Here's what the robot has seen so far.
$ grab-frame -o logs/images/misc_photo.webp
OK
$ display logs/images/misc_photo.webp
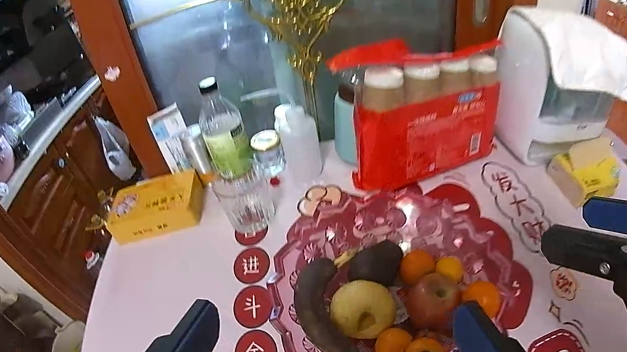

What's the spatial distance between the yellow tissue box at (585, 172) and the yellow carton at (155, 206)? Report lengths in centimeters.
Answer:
75.7 centimeters
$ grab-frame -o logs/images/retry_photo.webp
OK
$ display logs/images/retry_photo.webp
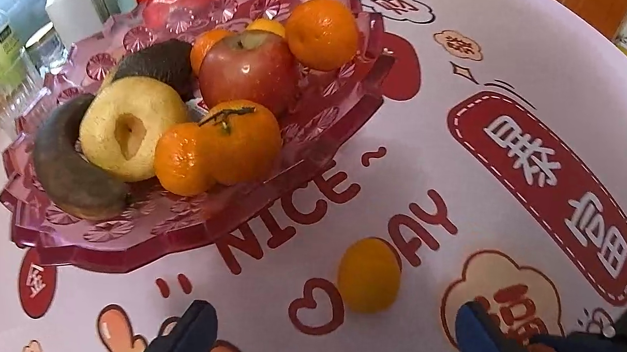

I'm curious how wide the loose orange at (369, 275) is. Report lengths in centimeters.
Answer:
3.1 centimeters
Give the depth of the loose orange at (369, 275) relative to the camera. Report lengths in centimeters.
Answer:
14.3 centimeters
